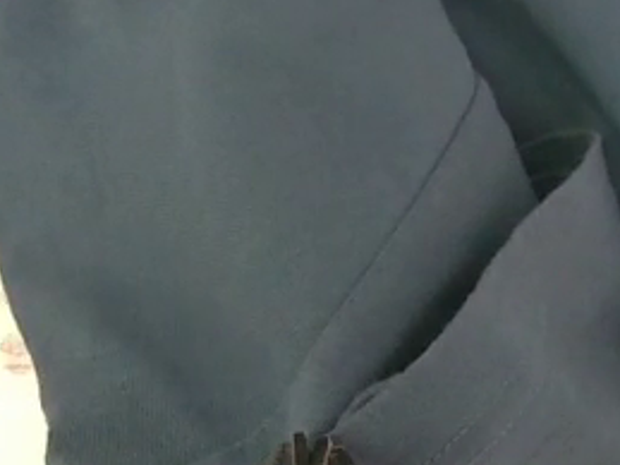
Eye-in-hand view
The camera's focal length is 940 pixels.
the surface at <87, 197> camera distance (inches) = 9.5
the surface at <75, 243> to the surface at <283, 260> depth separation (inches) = 1.8
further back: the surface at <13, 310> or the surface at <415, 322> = surface at <13, 310>
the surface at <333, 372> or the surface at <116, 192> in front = surface at <333, 372>
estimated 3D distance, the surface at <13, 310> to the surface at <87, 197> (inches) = 1.6
